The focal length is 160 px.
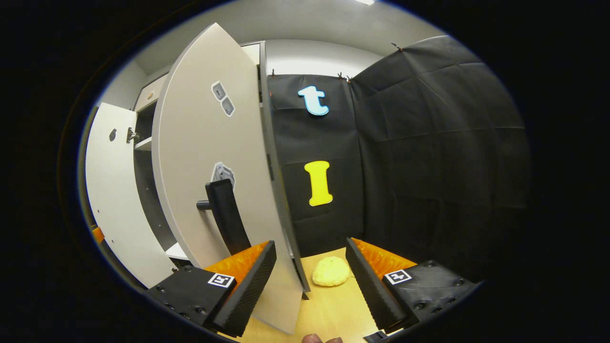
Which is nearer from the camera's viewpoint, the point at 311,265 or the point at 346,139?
the point at 311,265

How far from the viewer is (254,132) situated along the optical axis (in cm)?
28.1

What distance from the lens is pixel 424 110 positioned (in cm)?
52.8

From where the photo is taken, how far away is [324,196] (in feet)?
3.42

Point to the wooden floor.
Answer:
(329, 309)

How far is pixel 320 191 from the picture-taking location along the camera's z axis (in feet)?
3.39

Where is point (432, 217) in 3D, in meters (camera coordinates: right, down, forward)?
(0.658, 0.250, 0.568)

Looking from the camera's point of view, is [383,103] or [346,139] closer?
[383,103]

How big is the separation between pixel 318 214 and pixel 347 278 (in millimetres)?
551

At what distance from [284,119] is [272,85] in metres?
0.35

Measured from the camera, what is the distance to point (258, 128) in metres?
0.30

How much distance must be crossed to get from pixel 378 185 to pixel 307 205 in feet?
1.68

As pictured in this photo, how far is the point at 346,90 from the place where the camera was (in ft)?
3.61

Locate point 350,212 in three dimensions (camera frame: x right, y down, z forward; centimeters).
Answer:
(33.6, 32.3, 109.5)

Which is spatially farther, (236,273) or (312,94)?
(312,94)

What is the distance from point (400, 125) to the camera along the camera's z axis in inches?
28.17

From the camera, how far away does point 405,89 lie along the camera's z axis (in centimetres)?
59.1

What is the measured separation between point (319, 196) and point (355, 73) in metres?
1.37
